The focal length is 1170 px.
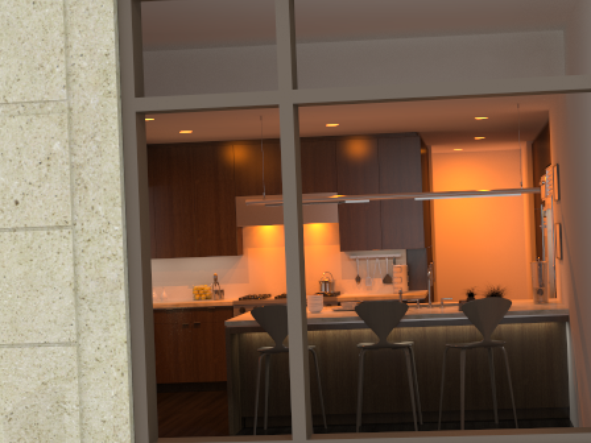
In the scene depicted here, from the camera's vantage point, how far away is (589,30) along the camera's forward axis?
667 cm

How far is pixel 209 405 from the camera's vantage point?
11.1m

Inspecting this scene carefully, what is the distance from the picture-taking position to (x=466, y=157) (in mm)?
15822

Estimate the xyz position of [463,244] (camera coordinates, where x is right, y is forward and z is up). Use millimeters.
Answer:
(2292, 15832, -315)

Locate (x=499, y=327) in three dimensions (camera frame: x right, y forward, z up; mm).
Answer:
(1642, 9334, -857)

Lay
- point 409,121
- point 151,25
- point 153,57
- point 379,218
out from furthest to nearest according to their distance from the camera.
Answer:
1. point 379,218
2. point 409,121
3. point 153,57
4. point 151,25

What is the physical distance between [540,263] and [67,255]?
5185 mm

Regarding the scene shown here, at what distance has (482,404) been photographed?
9.36m

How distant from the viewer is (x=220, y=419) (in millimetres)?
10212

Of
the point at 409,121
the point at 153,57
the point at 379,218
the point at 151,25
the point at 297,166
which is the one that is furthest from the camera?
the point at 379,218

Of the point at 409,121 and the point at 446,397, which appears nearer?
the point at 446,397

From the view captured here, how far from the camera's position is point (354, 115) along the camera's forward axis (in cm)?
1016

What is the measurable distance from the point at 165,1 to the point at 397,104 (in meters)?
2.87

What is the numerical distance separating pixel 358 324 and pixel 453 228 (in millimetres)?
6894

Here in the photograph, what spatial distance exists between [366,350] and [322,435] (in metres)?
3.74

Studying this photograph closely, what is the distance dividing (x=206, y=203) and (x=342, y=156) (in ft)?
4.99

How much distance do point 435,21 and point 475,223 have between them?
26.6 feet

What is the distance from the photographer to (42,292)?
18.0ft

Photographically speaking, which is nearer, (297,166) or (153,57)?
(297,166)

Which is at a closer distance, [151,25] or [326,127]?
[151,25]

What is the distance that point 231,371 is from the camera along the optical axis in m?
9.36

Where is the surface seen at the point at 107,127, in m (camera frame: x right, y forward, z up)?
(-0.86, 5.46, 0.43)

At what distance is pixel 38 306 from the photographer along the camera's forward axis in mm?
5500
